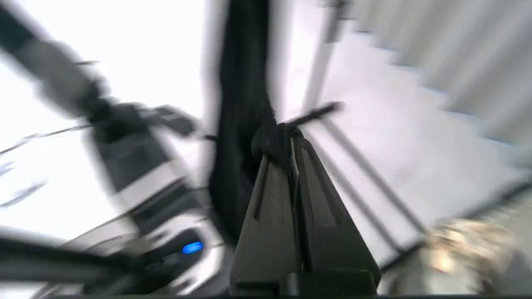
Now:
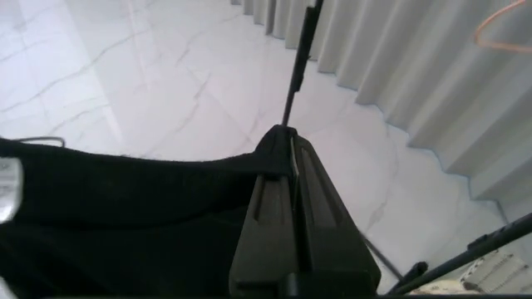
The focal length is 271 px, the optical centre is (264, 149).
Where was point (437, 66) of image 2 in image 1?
[488, 19]
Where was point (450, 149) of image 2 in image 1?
[490, 113]
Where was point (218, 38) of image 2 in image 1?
out of view
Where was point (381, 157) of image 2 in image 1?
[413, 118]
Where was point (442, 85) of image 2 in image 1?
[490, 42]
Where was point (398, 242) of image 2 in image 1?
[422, 200]
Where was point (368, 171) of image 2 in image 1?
[398, 131]
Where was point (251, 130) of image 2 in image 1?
[282, 86]
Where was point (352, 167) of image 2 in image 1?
[381, 126]
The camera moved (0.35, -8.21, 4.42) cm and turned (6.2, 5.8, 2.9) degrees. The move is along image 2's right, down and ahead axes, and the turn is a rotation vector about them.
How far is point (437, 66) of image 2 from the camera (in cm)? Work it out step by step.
Match in image 1: (488, 19)
Lens distortion: small
Without the rotation = (488, 19) rotated by (-6.2, -5.8, -2.9) degrees = (432, 52)
Shift in y = 52 − 66 = -14 px
Pixels from centre = 52 − 149 = -97 px
Depth = (focal length × move down − pixels from centre × move ahead) ÷ shift = (271 × (-8.21) − (-97) × 4.42) ÷ (-14) = (-2224.91 − (-428.74)) ÷ (-14) = -1796.17 ÷ (-14) = 128.3 cm
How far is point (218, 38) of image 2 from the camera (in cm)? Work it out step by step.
Match in image 1: out of view, so can't triangulate
Depth by eye ≈ 196.9 cm
